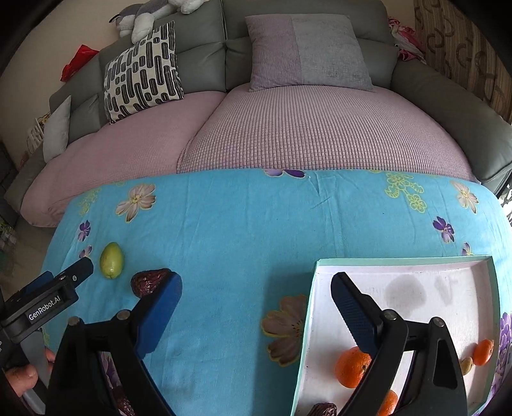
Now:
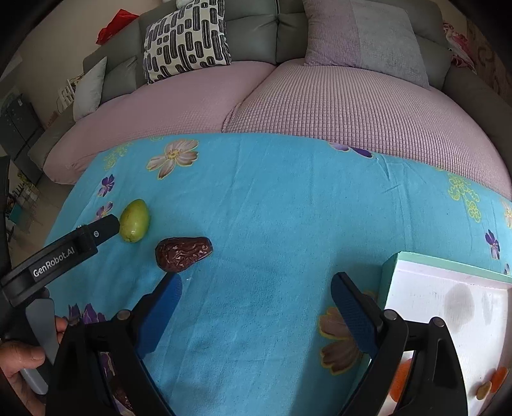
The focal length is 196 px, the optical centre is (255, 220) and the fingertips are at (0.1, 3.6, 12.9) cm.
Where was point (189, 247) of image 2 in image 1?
[155, 277]
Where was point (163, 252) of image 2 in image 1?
[136, 283]
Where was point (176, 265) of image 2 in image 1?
[147, 292]
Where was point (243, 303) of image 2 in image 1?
[200, 316]
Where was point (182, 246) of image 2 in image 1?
[150, 277]
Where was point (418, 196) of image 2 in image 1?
[350, 204]
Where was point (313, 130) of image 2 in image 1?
[254, 159]
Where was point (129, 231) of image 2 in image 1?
[108, 269]
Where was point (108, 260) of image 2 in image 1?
[96, 295]
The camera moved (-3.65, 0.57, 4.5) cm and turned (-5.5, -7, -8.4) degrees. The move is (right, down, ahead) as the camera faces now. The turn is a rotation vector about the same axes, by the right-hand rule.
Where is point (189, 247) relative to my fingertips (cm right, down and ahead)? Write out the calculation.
Same point in image 1: (155, 277)
Lens distortion: too large to triangulate
Depth by eye ≈ 16.7 cm
Right of the camera ≈ -5.8 cm
Down from the camera ≈ 2.4 cm
From the fingertips = (right, down, depth) - fingertips = (-5.8, 2.4, 16.7) - (0.1, 3.6, 12.9) = (-5.9, -1.2, 3.8) cm
Is that point where the fingertips would close? no
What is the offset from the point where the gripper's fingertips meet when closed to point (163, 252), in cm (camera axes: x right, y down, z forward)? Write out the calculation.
Same point in image 1: (136, 283)
Lens distortion: too large to triangulate
Depth by eye ≈ 16.2 cm
Right of the camera ≈ -8.3 cm
Down from the camera ≈ 3.0 cm
From the fingertips = (right, down, depth) - fingertips = (-8.3, 3.0, 16.2) - (0.1, 3.6, 12.9) = (-8.4, -0.6, 3.3) cm
Is that point where the fingertips would close? no
